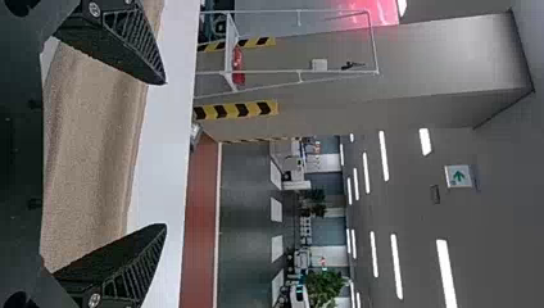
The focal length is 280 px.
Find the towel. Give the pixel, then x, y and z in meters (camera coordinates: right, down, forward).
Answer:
[93, 154], at (-0.225, 0.002, 0.340)

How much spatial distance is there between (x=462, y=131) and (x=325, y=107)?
1816 mm

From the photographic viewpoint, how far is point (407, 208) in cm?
503.5

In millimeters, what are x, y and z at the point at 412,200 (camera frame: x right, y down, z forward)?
(2337, 823, 4753)

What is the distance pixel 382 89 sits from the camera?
2.186 metres

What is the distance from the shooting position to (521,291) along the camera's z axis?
89.96 inches

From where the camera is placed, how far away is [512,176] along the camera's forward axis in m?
2.292

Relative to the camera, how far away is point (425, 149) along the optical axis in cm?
397.1

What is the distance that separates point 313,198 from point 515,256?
437.13 inches

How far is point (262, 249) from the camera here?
5.443m

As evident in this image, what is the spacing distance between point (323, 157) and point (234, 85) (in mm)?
11119

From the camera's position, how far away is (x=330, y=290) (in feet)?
27.830

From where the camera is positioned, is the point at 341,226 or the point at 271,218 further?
the point at 341,226

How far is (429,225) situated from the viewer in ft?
13.425

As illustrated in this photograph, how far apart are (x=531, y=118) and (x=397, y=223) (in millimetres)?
4147

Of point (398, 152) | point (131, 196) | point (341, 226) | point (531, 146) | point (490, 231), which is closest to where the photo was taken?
point (131, 196)

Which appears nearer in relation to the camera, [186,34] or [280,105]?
[186,34]

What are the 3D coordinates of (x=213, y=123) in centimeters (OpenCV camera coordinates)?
(-57.8, -26.8, 258.1)
